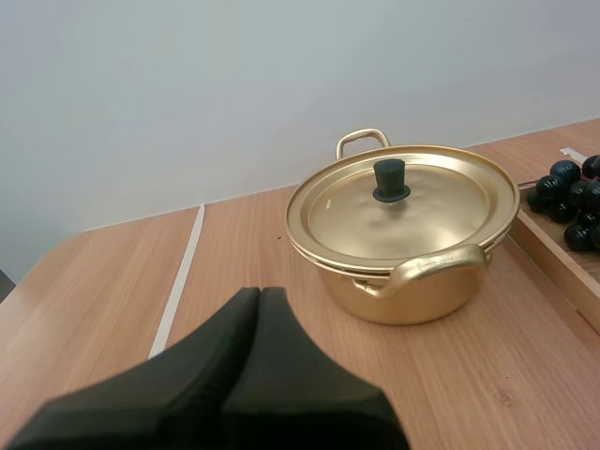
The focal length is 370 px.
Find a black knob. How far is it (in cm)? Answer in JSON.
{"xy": [390, 189], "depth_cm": 26.8}
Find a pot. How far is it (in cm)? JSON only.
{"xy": [398, 225], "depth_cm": 24.9}
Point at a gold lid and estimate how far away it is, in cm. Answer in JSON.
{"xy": [461, 202], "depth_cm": 25.9}
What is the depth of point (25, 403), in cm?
28.3
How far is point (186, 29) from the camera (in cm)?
39.0
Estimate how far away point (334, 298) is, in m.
0.293
